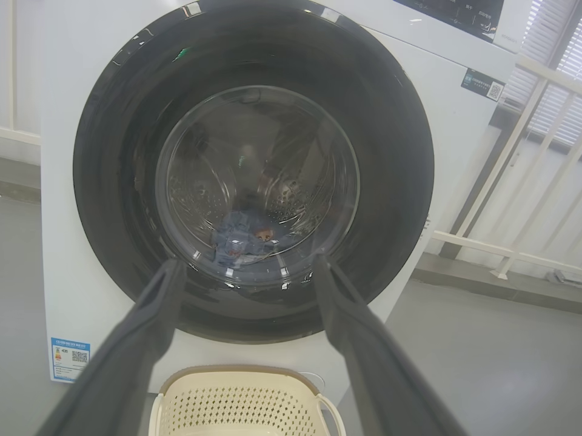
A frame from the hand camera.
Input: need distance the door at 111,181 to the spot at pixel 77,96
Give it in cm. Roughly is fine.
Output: The distance is about 11 cm.
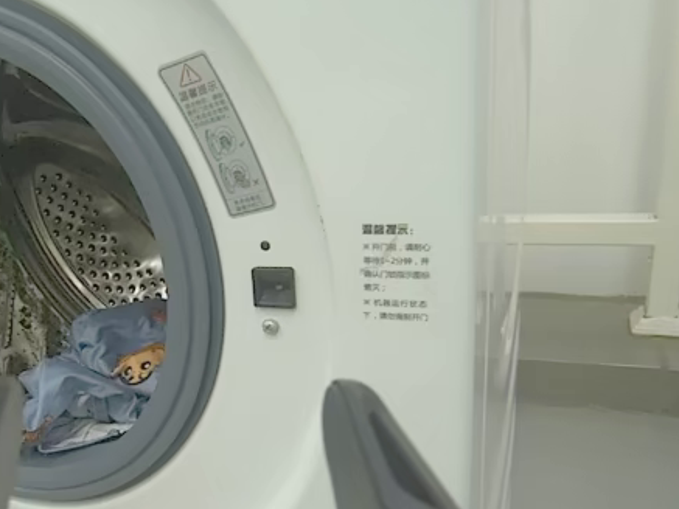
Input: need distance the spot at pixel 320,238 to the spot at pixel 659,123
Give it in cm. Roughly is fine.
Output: The distance is about 98 cm.
